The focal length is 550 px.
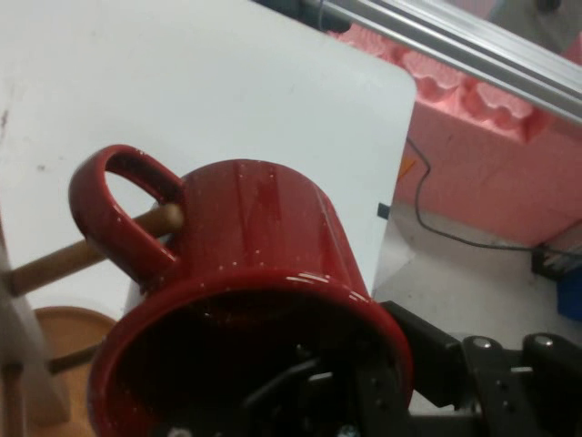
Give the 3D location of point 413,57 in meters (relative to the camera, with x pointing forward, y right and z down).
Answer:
(1.017, 0.224, -0.295)

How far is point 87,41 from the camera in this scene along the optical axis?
57.2 centimetres

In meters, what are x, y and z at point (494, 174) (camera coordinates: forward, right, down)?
(1.149, 0.421, -0.091)

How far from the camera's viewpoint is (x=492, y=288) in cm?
125.6

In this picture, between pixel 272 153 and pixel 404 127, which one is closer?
pixel 272 153

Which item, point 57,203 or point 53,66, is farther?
point 53,66

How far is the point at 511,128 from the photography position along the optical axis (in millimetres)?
1061

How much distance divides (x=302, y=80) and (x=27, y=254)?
0.343 m

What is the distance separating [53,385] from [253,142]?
322 mm

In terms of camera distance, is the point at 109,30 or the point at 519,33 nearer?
the point at 109,30

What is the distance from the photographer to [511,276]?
4.224 feet

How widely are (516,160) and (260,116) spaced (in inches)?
27.66

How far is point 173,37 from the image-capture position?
605 mm

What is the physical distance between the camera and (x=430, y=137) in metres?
1.095

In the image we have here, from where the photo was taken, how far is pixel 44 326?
424 mm

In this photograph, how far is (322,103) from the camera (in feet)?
2.049

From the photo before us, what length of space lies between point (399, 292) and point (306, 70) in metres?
0.668
